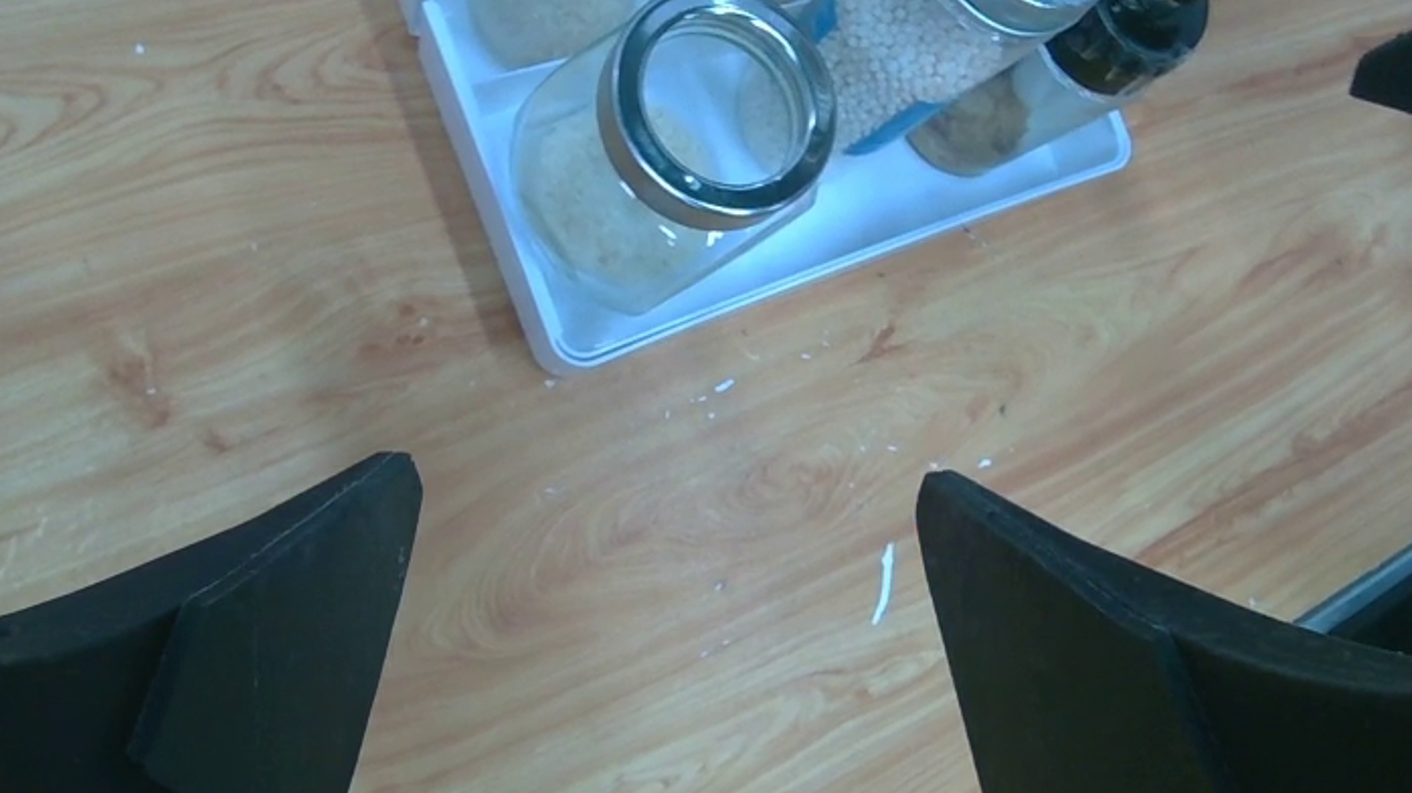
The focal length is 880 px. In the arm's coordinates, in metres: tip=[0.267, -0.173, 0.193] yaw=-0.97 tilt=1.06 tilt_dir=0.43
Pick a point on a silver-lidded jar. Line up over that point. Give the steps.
Silver-lidded jar: at (660, 177)
Spot straight below the gripper: (525, 496)
Gap right in the picture ≈ 0.017 m
Gap up in the picture ≈ 0.084 m
Picture right, in the arm's axes = (cos(yaw), sin(yaw)) = (cos(-0.97), sin(-0.97)) = (0.565, -0.825)
Picture up, in the arm's axes = (-sin(yaw), cos(yaw)) = (0.825, 0.565)
Move = gap right × picture right + gap up × picture up = 0.017 × (0.565, -0.825) + 0.084 × (0.825, 0.565) = (0.079, 0.033) m
Target = tip + move = (0.267, -0.173) + (0.079, 0.033) = (0.346, -0.140) m
Length of the move = √(0.079² + 0.033²) = 0.086 m
Lined up before the move (within 0.02 m)? 0.086 ≥ 0.02, so no
